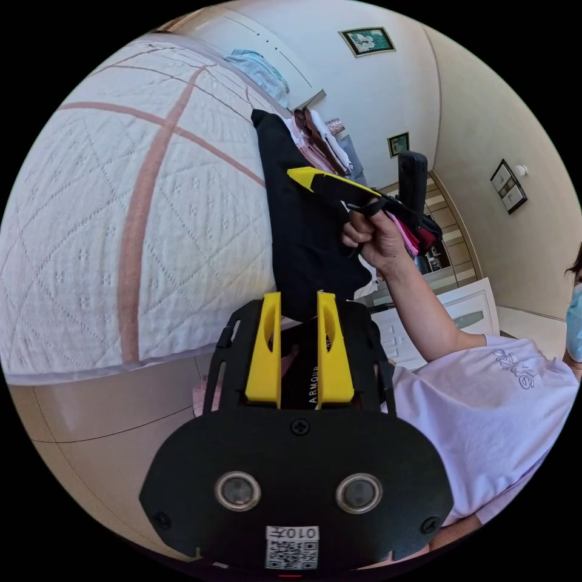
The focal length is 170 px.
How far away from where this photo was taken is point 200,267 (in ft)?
0.34

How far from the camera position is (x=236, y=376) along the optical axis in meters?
0.07

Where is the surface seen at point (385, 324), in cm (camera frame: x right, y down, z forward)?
(131.0, 39.6, 220.6)

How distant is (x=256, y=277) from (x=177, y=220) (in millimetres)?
83

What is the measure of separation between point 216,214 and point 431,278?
415.2 centimetres

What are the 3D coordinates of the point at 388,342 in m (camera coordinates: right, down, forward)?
(1.339, 0.649, 2.137)

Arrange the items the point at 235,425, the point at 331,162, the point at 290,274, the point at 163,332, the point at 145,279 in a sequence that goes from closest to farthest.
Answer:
the point at 235,425
the point at 145,279
the point at 163,332
the point at 290,274
the point at 331,162

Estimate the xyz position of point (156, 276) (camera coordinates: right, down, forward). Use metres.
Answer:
(-0.079, -0.012, 0.079)

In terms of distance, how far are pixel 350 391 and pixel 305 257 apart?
15.8cm

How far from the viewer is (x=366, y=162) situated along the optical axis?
2.48 meters

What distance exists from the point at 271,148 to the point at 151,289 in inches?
9.43

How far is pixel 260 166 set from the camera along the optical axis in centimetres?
17.3

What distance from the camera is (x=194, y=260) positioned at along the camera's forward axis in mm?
98

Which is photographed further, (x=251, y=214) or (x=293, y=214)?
(x=293, y=214)

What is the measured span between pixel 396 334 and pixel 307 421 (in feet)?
8.29

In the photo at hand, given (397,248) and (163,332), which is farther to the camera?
(397,248)

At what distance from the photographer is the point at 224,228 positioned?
4.59 inches

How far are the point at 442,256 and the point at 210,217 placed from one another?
431.7cm

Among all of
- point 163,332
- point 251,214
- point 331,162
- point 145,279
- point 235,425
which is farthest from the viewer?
point 331,162

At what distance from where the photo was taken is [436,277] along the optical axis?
2.86 metres

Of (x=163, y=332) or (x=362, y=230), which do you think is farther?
(x=362, y=230)

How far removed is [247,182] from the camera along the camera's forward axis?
144 millimetres

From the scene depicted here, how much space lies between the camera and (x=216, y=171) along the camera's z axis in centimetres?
11.0
